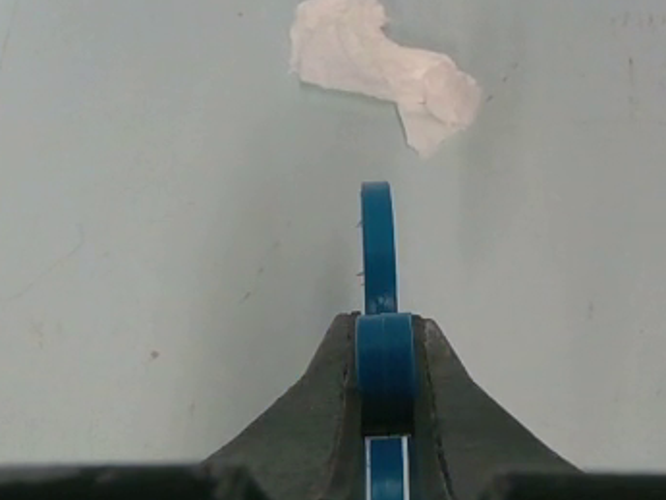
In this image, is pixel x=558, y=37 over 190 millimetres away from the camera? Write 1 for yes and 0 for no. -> 1
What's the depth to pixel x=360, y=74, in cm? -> 43.5 centimetres
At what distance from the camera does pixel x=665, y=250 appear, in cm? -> 37.6 centimetres
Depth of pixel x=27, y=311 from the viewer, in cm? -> 42.8 centimetres
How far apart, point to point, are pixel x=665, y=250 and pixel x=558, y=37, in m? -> 0.141 metres
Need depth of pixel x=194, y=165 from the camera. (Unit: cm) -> 44.2 centimetres
